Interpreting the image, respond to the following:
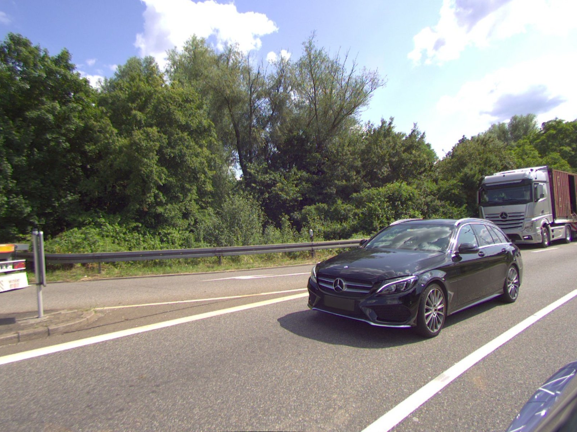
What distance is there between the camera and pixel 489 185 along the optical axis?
63.2 feet

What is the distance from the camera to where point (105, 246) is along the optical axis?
1290cm

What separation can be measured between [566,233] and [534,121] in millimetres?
54615

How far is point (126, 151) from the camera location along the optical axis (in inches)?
635

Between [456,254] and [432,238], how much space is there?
2306 millimetres

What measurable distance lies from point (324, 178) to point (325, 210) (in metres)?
5.61

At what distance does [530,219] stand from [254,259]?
13.3 metres

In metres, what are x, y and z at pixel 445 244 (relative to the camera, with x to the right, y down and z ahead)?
(2.66, 0.46, 6.30)

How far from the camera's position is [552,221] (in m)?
18.8

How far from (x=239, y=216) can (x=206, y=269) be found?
8.68 metres

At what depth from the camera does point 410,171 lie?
29.3 m

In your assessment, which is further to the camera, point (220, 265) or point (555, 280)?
point (220, 265)

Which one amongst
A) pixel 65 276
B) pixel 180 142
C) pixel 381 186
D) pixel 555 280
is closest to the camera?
pixel 555 280

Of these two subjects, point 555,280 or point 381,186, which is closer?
point 555,280

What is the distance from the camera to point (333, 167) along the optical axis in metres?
30.1

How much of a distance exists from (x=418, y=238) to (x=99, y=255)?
974cm

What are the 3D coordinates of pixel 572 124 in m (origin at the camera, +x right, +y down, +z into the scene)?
(37.12, -11.62, 49.68)

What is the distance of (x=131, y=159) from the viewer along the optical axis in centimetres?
1675

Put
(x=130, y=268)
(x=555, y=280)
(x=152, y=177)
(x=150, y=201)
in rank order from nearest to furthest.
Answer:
(x=555, y=280), (x=130, y=268), (x=152, y=177), (x=150, y=201)

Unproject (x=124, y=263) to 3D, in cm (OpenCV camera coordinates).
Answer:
(-593, 166, 1259)

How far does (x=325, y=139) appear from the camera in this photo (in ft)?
115

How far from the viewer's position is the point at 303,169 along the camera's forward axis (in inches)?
1323
